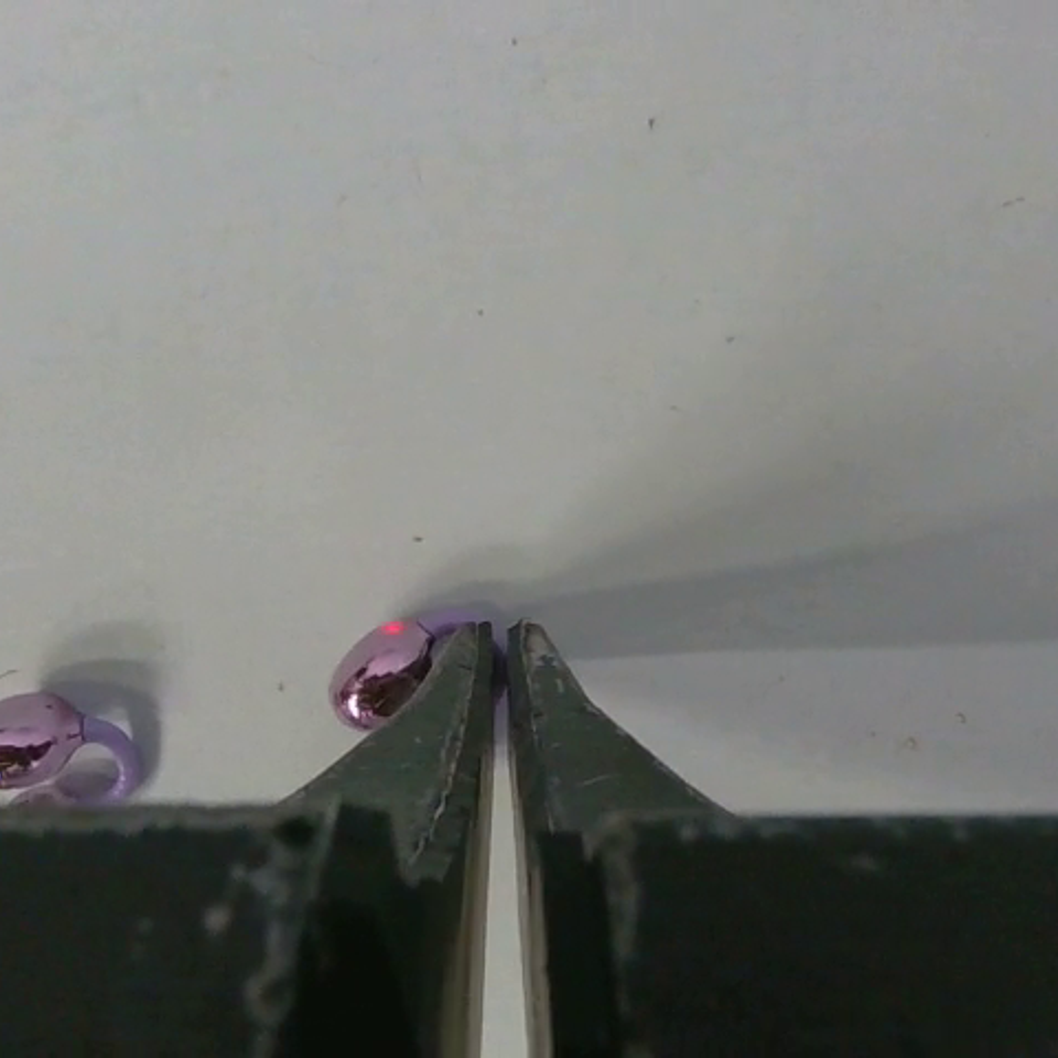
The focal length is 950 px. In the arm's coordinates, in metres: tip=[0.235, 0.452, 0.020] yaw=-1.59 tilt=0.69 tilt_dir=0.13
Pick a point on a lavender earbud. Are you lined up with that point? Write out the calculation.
Lavender earbud: at (25, 737)
Spot straight below the gripper: (503, 634)
Gap right in the picture ≈ -0.079 m
Gap up in the picture ≈ -0.018 m
Picture right, in the arm's axes = (cos(yaw), sin(yaw)) = (cos(-1.59), sin(-1.59)) = (-0.019, -1.000)
Picture up, in the arm's axes = (-sin(yaw), cos(yaw)) = (1.000, -0.019)
Move = gap right × picture right + gap up × picture up = -0.079 × (-0.019, -1.000) + (-0.018) × (1.000, -0.019) = (-0.016, 0.079) m
Target = tip + move = (0.235, 0.452) + (-0.016, 0.079) = (0.219, 0.531) m
Distance to move = √((-0.016)² + 0.079²) = 0.081 m
Lined up (within 0.02 m)? 0.081 ≥ 0.02, so no
